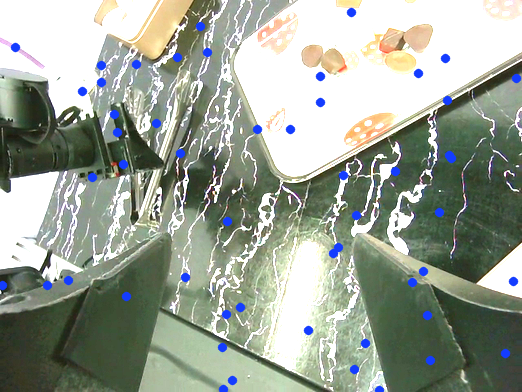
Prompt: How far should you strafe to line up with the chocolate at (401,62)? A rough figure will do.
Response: The off-center distance of the chocolate at (401,62) from the gripper centerline is 165 millimetres to the right.

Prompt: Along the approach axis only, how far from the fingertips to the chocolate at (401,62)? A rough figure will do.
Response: The fingertips would draw even with the chocolate at (401,62) after a forward move of 283 millimetres.

